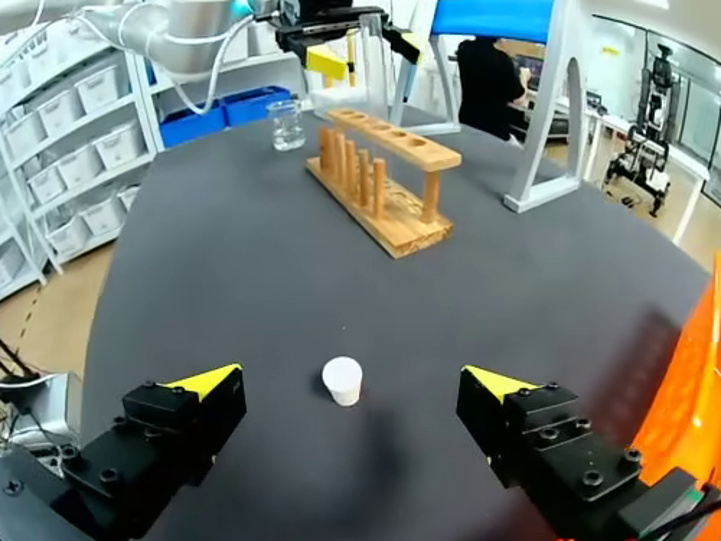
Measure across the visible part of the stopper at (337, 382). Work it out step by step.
Real size ≈ 2.0 cm
Opposite edges: (323, 382), (361, 382)
Size in pixels = 361 − 323 = 38 px
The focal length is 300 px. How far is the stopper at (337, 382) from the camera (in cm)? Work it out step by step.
Depth = focal length × real size ÷ size in pixels = 300 × 2.0 ÷ 38 = 15.8 cm
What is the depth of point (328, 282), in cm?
25.0
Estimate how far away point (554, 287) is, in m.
0.22
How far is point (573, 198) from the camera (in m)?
0.34
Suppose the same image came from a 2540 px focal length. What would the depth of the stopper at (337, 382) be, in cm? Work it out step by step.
Depth = focal length × real size ÷ size in pixels = 2540 × 2.0 ÷ 38 = 133.7 cm
